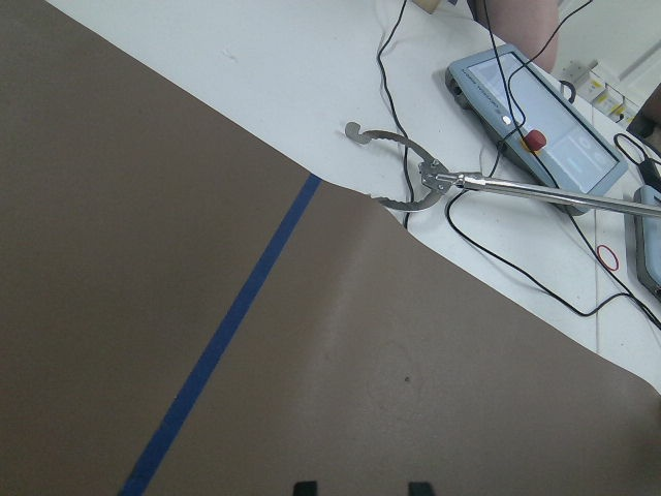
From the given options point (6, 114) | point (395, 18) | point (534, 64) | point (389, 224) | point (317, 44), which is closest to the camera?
point (6, 114)

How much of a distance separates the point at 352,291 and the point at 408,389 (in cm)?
7.5

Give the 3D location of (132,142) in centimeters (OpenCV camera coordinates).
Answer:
(-13.3, -7.3, 32.3)

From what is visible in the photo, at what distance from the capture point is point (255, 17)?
62.7cm

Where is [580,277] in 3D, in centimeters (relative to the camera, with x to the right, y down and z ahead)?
(34.1, 3.6, 65.5)

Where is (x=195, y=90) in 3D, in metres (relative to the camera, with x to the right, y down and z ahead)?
(-0.145, -0.172, 0.516)

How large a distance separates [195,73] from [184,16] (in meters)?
0.096

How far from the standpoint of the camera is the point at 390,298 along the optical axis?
13.86 inches

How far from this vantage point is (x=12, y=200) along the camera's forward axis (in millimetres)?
270

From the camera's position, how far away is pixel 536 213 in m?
0.685

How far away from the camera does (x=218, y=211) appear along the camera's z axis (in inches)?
12.81

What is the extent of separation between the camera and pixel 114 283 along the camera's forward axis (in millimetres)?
271

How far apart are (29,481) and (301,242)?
20.3cm

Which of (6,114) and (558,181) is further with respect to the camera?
(558,181)

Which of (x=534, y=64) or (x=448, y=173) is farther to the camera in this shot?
(x=534, y=64)

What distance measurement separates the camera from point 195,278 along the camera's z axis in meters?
0.294

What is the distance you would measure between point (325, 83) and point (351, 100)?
40 millimetres

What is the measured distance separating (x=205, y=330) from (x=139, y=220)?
8.1cm

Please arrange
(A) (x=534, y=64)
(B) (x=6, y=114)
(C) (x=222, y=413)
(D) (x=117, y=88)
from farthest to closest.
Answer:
(A) (x=534, y=64) > (D) (x=117, y=88) > (B) (x=6, y=114) > (C) (x=222, y=413)

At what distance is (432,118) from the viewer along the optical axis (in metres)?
0.689

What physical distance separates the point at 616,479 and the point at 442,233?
30.4 cm

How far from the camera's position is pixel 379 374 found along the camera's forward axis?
1.035 feet

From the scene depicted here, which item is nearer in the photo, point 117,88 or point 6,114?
point 6,114
